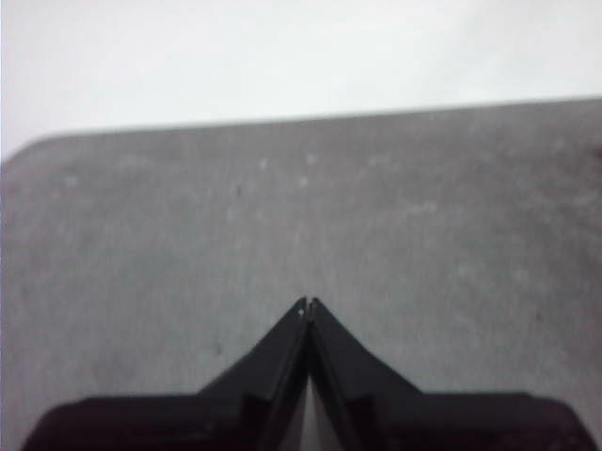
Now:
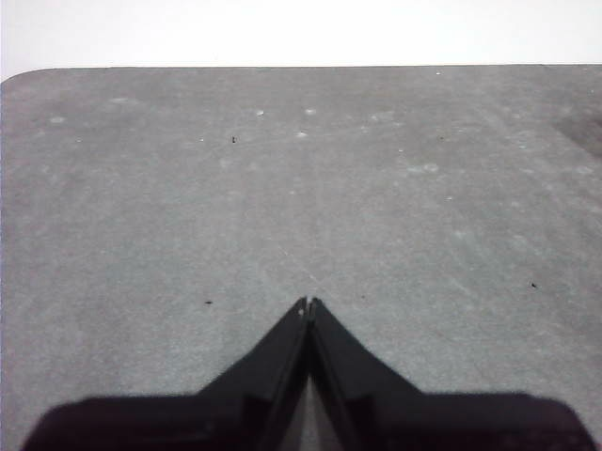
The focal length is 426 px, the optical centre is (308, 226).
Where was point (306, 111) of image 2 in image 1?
[307, 160]
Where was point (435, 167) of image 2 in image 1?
[435, 206]
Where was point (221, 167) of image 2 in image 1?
[228, 217]
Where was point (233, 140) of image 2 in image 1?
[239, 191]
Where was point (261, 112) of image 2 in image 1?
[264, 163]
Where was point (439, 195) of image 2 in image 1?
[440, 233]
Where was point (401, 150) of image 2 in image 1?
[400, 191]
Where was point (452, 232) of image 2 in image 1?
[454, 268]
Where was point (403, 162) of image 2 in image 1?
[403, 202]
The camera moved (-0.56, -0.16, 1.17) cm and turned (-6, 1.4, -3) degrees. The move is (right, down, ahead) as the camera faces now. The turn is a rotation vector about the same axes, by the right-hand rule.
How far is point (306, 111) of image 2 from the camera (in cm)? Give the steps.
In image 1: (307, 160)
Lens distortion: small
Without the rotation = (307, 160) rotated by (6, -1.4, 3) degrees = (301, 113)
Shift in x = 301 - 306 = -5 px, too small to triangulate
Estimated depth ≈ 53.7 cm
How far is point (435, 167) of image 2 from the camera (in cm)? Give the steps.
In image 1: (435, 206)
Lens distortion: small
Without the rotation = (435, 206) rotated by (6, -1.4, 3) degrees = (427, 168)
Shift in x = 427 - 435 = -8 px, too small to triangulate
Estimated depth ≈ 42.4 cm
